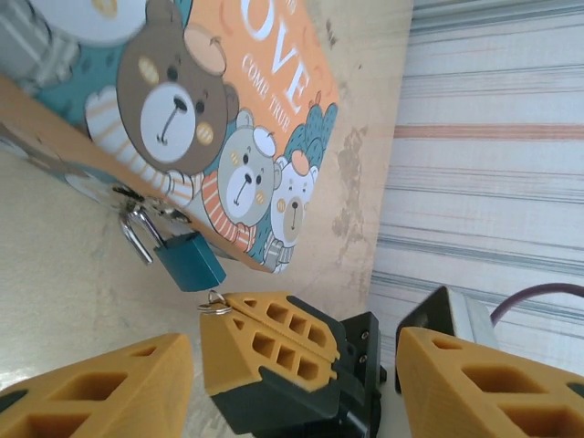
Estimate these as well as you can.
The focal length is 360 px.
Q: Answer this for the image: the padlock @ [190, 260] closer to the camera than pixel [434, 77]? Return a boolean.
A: true
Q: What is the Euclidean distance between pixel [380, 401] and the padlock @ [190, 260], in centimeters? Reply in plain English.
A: A string stretched from pixel [380, 401] to the padlock @ [190, 260] would measure 13 cm.
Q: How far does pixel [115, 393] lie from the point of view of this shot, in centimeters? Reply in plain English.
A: The z-distance from the camera to pixel [115, 393] is 7 cm.
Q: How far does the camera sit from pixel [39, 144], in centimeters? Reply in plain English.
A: From the viewpoint of this photo, pixel [39, 144] is 12 cm away.
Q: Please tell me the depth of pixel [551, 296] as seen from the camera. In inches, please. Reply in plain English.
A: The distance between the lens and pixel [551, 296] is 23 in.
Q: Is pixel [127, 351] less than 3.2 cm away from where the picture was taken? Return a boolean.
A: false
